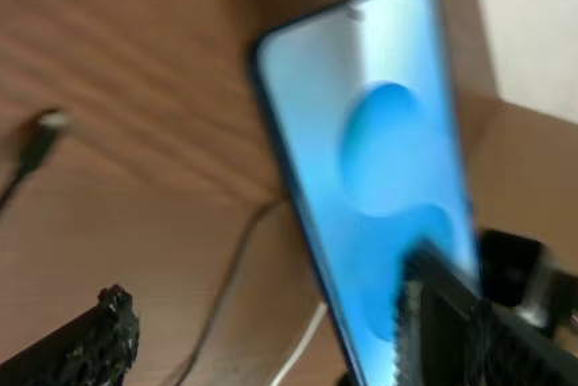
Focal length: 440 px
Find the gripper displacement, left-right and up-down in the camera view, that aligns it with the phone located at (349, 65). Give it in cm.
right: 1.4 cm; up: 4.3 cm
Project the fingertip-to-phone vector onto the approach axis: how long is it? Give it in cm.
6.1 cm
